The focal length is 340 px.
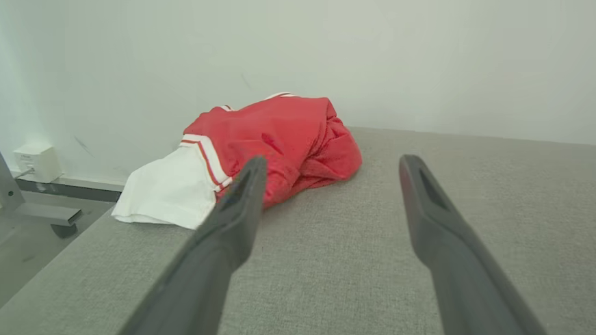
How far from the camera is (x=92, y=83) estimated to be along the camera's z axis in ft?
2.54

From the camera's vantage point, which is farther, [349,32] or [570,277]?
[349,32]

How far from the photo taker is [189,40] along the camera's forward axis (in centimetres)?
67.3

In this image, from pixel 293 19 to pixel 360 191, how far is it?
40.7 centimetres

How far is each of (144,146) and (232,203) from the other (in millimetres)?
812

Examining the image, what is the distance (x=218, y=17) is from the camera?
2.095 feet

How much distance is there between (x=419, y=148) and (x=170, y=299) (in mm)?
404

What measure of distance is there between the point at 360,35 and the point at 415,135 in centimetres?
24.1

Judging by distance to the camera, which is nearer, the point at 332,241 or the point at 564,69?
the point at 332,241

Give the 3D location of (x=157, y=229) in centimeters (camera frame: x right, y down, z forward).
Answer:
(-13.4, 6.0, 33.2)

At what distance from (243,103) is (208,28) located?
0.16 m

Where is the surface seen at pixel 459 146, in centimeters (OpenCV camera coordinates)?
(21.9, -2.8, 42.3)

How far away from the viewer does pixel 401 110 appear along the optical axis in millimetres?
632

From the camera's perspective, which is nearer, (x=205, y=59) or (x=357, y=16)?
(x=357, y=16)

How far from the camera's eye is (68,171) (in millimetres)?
924

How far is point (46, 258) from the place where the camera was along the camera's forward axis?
780 mm

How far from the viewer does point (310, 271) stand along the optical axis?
0.27 meters

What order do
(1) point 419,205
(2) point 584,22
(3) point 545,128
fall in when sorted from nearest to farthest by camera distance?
(1) point 419,205
(2) point 584,22
(3) point 545,128

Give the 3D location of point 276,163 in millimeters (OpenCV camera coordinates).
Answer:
(-16, -3, 285)

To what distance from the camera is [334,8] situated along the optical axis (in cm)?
58.0

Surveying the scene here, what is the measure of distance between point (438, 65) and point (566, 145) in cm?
25.0

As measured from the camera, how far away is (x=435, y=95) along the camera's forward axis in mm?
604

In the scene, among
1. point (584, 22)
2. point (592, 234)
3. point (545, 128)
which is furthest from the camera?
point (545, 128)
